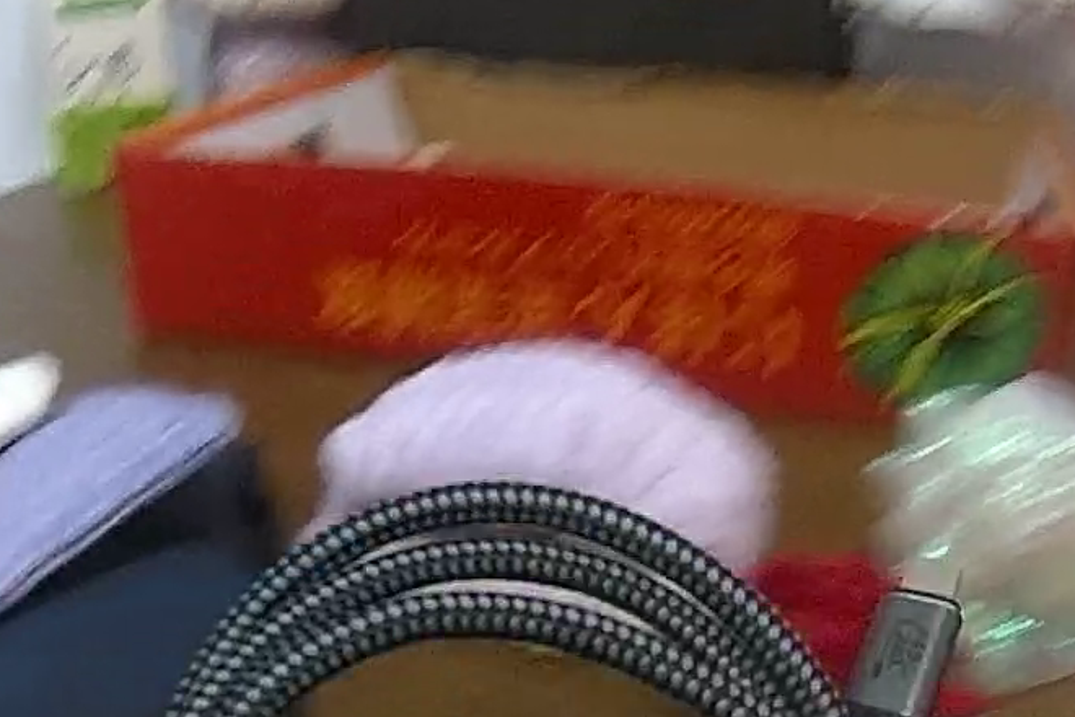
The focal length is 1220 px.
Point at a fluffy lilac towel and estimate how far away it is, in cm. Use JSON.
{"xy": [580, 416], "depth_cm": 24.2}
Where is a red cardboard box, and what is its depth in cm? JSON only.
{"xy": [815, 248], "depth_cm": 34.2}
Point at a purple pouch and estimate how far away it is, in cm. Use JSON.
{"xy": [56, 491], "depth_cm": 23.1}
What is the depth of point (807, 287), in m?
0.348
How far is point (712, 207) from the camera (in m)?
0.346
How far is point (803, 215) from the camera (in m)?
0.338
